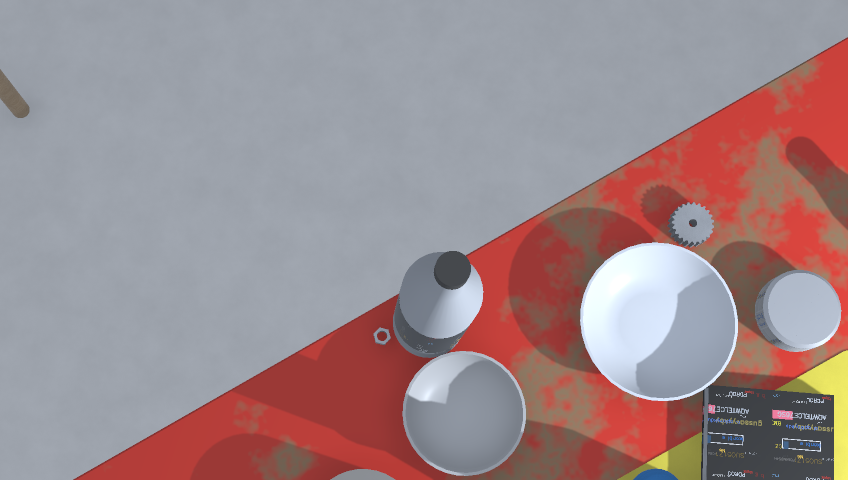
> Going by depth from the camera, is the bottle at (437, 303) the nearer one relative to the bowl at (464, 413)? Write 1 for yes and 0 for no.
1
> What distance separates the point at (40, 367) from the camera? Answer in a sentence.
That's 1.94 m.
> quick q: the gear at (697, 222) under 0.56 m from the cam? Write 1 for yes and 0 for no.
0
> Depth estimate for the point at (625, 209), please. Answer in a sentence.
It's roughly 1.36 m from the lens.
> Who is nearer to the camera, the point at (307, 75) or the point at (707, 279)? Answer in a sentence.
The point at (707, 279) is nearer the lens.
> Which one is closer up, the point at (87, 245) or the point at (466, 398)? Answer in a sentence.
The point at (466, 398) is closest.
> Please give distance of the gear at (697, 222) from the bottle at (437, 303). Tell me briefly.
Roughly 0.39 m in a straight line.
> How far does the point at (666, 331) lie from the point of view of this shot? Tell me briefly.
1.33 m, roughly.
